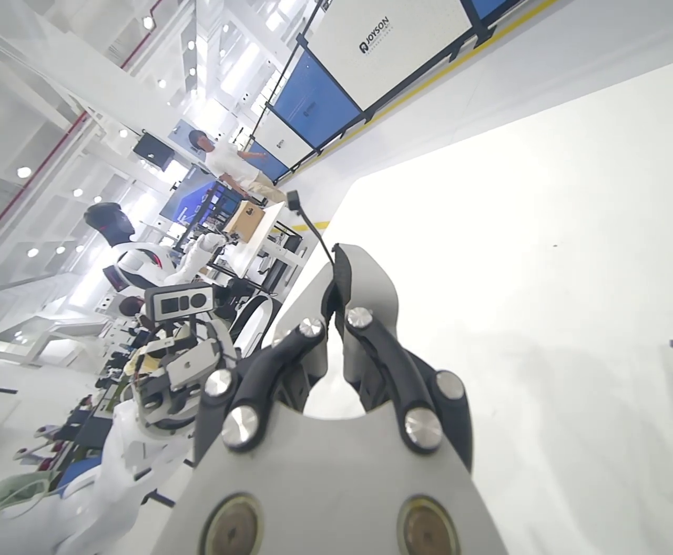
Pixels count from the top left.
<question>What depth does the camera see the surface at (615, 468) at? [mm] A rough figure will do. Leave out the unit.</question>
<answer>159</answer>
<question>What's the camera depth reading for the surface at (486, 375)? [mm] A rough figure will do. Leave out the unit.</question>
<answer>242</answer>
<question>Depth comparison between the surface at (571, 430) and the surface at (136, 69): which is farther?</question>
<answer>surface at (136, 69)</answer>
